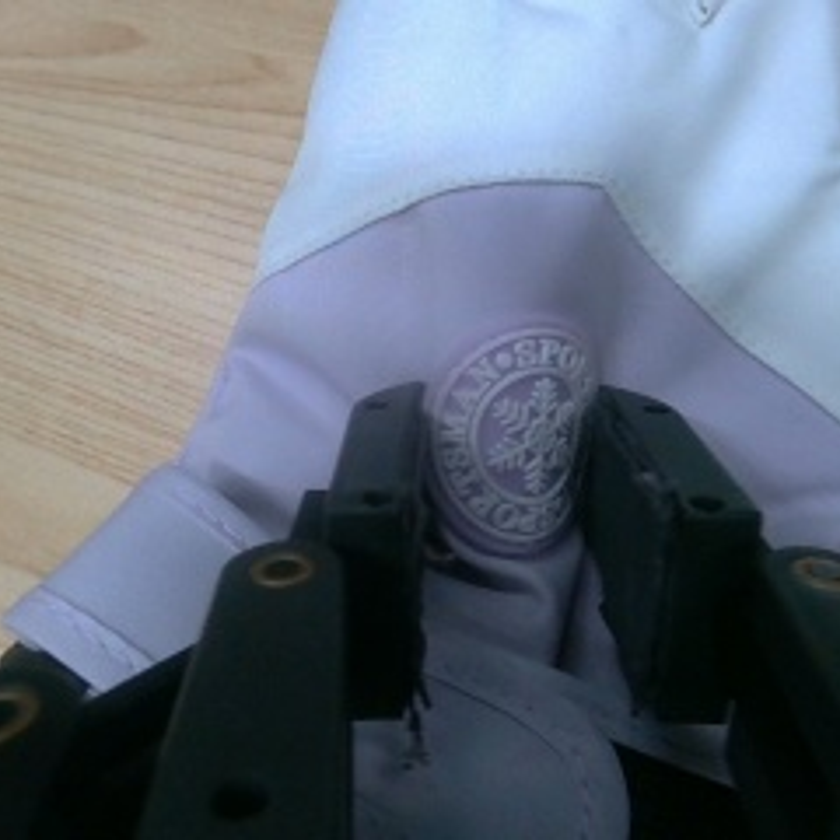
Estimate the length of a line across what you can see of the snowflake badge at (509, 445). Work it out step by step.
Real size ≈ 2.7 cm
Opposite edges: (509, 334), (509, 554)
Apparent size = 554 - 334 = 220 px
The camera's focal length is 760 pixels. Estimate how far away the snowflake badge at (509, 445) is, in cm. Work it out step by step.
Distance from the camera = focal length * real size / apparent size = 760 * 2.7 / 220 = 9.3 cm
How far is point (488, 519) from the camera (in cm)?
9.3
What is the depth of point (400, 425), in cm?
8.8
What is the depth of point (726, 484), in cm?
7.5
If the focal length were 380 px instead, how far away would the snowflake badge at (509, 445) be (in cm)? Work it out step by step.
Distance from the camera = focal length * real size / apparent size = 380 * 2.7 / 220 = 4.7 cm
